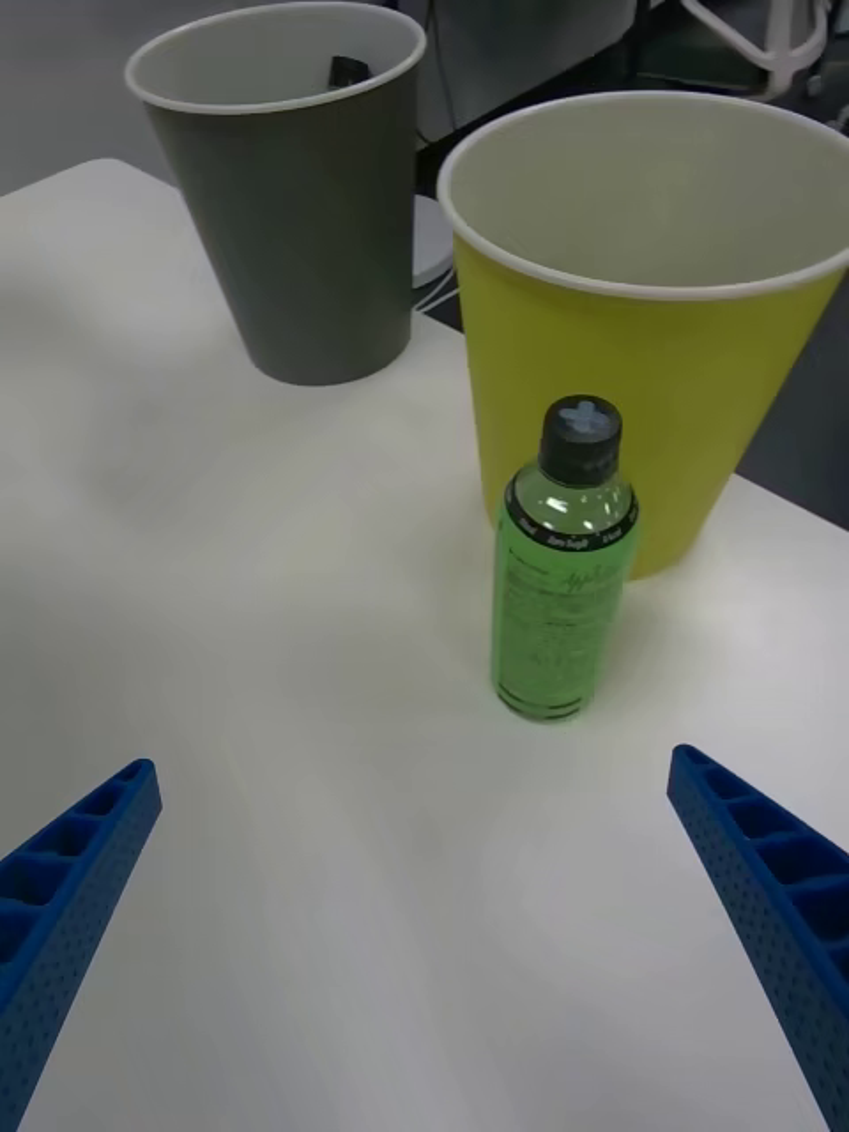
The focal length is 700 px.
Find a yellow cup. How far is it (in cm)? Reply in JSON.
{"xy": [637, 319], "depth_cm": 28.5}
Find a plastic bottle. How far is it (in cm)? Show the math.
Location: (565, 566)
Edge pixels: (496, 540), (626, 574)
Apparent size = sqrt((626 - 496)^2 + (574 - 540)^2) = 134 px
Actual size: about 5.8 cm
Depth = focal length * actual size / apparent size = 700 * 5.8 / 134 = 30.3 cm
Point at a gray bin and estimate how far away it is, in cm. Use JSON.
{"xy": [299, 213], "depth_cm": 47.8}
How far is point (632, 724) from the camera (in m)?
0.403
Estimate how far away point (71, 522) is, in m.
0.532
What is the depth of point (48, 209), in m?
0.860
